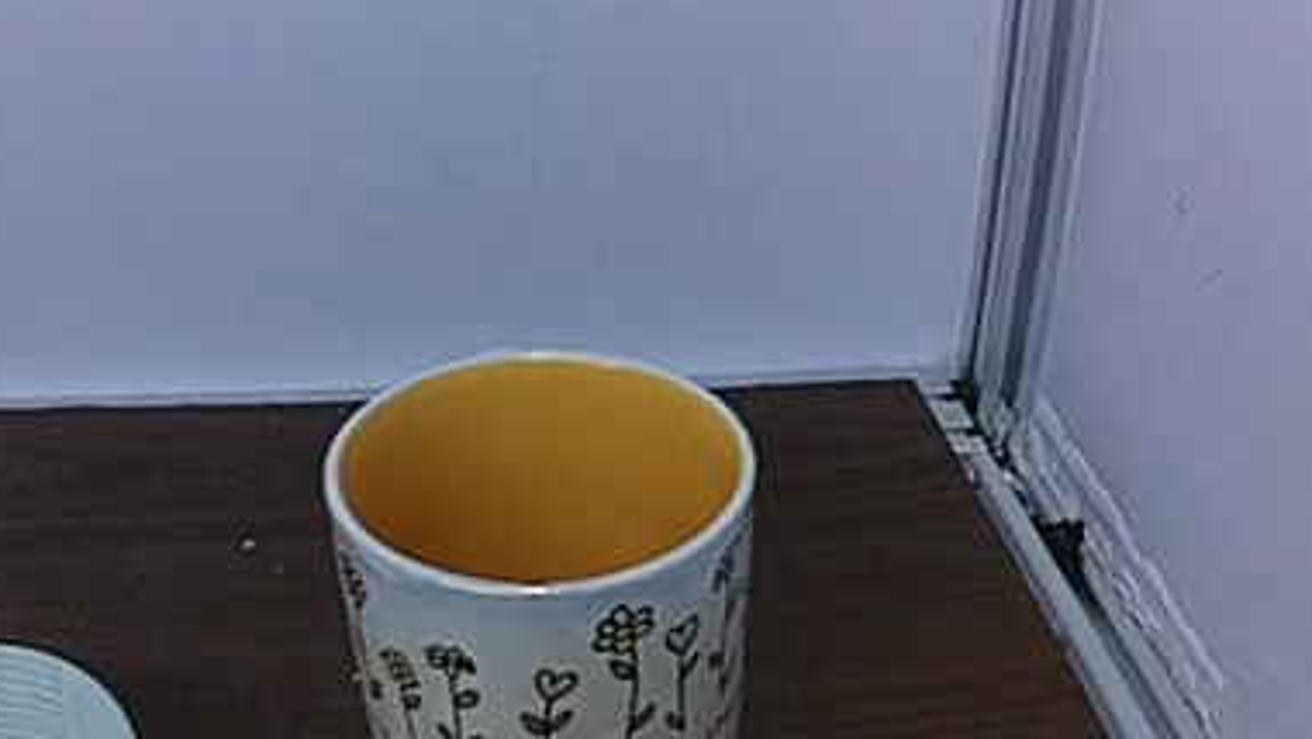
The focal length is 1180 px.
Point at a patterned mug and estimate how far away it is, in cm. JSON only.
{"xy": [540, 512], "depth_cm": 27.6}
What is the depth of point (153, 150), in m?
0.450
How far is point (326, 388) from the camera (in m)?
0.506
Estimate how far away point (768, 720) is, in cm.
32.8
